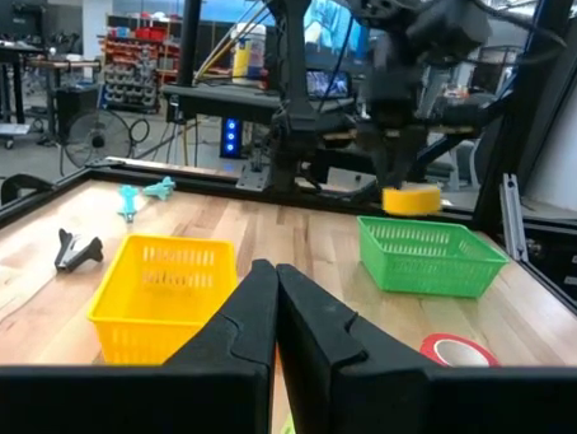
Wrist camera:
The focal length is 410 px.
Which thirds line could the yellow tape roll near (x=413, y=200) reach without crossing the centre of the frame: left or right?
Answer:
right
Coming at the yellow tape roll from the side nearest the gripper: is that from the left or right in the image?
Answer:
left
